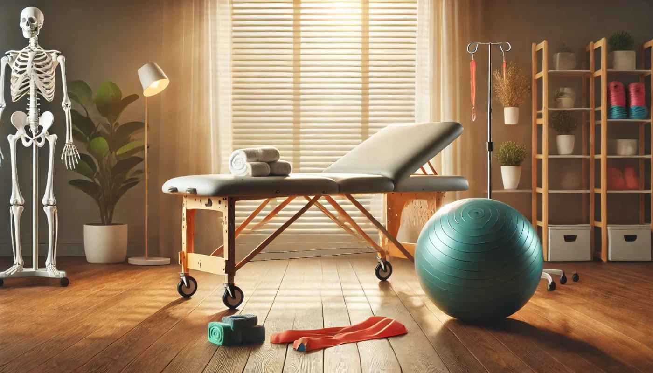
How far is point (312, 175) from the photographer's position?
101 inches

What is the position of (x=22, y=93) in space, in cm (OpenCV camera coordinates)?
(-165, -50, 308)

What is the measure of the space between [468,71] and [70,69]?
9.04 ft

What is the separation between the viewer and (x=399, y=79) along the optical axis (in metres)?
4.01

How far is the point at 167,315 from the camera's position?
88.7 inches

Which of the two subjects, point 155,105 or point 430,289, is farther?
point 155,105

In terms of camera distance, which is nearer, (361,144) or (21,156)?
(361,144)

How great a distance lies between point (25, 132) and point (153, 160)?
3.40ft

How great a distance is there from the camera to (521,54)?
402 centimetres

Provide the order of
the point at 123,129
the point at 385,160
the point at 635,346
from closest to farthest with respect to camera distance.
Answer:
the point at 635,346
the point at 385,160
the point at 123,129

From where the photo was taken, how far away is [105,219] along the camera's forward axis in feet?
12.2

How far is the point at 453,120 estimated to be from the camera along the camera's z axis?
3.83 meters

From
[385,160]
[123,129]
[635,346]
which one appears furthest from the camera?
[123,129]

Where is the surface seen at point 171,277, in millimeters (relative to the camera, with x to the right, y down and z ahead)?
(-863, 506, 3172)

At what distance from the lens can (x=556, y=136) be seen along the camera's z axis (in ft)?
12.8

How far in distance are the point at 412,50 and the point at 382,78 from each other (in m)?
0.28

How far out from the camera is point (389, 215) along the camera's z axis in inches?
123

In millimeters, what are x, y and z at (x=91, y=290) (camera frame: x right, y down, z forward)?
(-1144, 508, 2770)

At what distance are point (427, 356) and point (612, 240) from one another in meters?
2.56

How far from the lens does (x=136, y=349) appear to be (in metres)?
1.79

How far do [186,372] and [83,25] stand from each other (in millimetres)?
3160

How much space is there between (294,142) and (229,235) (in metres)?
1.70

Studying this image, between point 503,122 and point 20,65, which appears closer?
point 20,65
